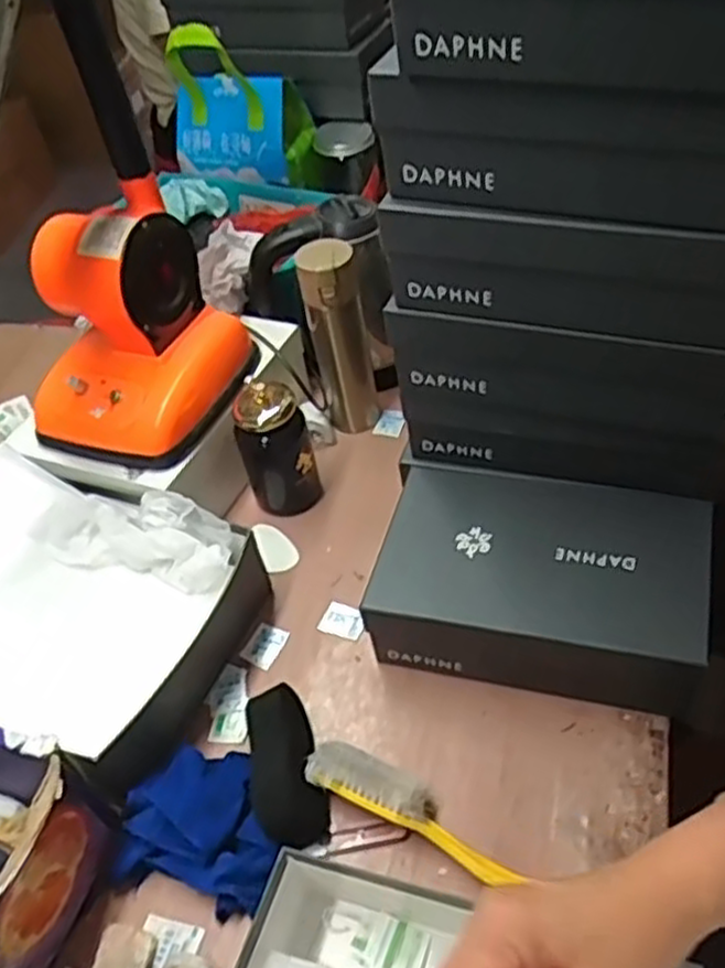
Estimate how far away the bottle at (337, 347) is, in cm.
96.6
